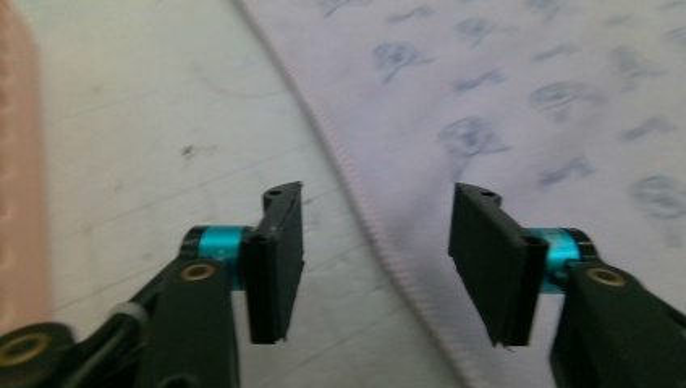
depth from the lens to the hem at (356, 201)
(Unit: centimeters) 12.9 cm
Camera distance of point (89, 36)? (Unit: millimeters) 173 mm
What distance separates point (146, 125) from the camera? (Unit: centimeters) 14.3 cm
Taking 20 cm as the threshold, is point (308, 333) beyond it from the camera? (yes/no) no
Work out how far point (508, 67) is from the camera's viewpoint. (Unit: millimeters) 175 mm
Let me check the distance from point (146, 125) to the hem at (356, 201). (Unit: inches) 3.6 in
